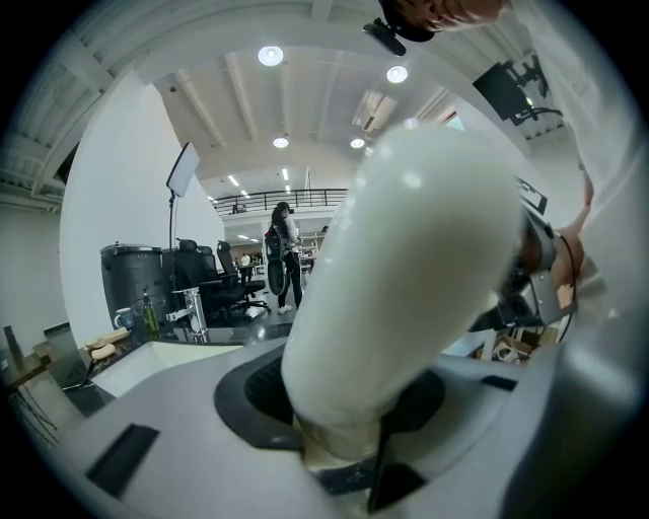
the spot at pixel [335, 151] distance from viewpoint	6.21 meters
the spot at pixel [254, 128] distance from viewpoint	4.70 meters
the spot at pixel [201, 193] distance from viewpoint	2.89 meters
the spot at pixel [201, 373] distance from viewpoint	0.27 meters
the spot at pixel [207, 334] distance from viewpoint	0.46 meters
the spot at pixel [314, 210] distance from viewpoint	6.31 meters
